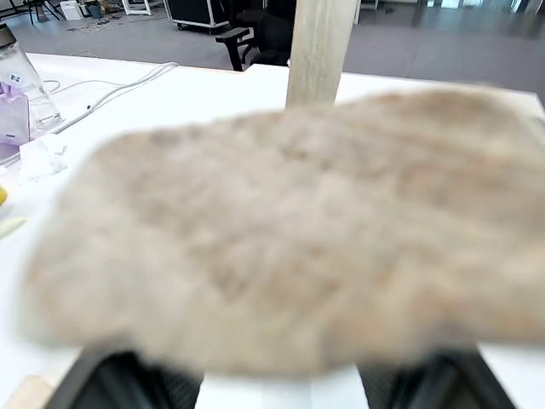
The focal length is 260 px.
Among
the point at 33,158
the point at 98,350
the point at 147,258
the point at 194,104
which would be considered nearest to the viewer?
the point at 98,350

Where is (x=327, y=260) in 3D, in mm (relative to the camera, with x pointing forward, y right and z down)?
(72, 14, 11)

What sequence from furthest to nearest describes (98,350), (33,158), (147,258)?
(33,158) → (147,258) → (98,350)

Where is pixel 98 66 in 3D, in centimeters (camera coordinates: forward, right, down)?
(78.9, -54.9, -47.8)

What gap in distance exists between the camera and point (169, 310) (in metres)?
0.061

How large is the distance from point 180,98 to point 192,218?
0.636 m

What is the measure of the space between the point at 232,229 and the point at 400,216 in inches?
2.07

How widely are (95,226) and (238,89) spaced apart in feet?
2.103

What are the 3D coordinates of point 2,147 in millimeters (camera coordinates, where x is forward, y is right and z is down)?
(494, -535, -146)

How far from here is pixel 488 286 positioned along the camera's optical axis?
0.201 ft

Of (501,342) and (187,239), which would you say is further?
(187,239)

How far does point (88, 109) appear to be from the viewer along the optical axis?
58.8 centimetres

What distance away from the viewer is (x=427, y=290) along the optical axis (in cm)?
6.1

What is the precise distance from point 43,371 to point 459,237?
334mm

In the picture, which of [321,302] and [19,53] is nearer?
[321,302]

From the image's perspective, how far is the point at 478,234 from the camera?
2.86 inches

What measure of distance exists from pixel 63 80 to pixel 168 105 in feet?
1.319

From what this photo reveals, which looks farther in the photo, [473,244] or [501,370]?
[501,370]

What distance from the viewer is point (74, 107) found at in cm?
59.9

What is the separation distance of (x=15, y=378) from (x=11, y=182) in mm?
357

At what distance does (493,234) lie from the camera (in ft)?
0.237

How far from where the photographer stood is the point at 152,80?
2.291ft

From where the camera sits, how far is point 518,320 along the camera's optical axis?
0.055 meters
